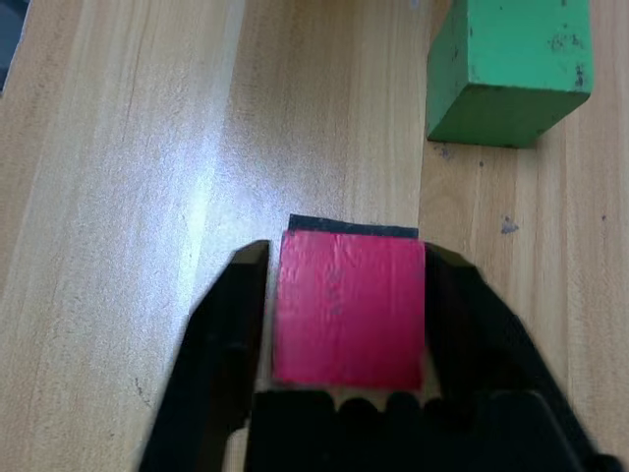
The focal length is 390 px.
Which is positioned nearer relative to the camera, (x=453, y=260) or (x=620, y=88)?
(x=453, y=260)

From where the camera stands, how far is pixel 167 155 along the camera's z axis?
0.157m

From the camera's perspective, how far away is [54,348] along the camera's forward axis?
0.139 m

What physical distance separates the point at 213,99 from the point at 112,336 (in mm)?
101

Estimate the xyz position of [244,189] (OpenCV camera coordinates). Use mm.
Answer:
(-26, -18, 153)

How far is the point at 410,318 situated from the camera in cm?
11.3

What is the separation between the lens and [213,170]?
15.5 centimetres

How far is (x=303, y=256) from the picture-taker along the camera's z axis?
11.5 cm

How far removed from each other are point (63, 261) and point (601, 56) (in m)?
0.237

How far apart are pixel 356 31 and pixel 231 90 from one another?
0.061 metres

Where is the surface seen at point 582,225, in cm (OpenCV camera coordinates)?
(10.5, -0.4, 14.8)

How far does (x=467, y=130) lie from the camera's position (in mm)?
148

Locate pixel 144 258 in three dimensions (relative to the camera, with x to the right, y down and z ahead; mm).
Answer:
(-63, 9, 148)

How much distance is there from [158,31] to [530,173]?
16.8 cm

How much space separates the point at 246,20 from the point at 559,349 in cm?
18.3

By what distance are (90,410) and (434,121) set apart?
164 millimetres

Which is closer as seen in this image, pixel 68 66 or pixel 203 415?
pixel 203 415

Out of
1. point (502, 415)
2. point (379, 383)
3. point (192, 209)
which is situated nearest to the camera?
point (502, 415)

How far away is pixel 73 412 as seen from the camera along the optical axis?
0.438ft

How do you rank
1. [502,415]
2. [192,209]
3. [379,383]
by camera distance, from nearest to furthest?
[502,415] → [379,383] → [192,209]

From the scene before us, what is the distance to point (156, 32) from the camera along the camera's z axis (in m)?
0.168

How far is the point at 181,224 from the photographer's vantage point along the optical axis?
15.1 cm

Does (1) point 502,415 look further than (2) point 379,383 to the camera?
No
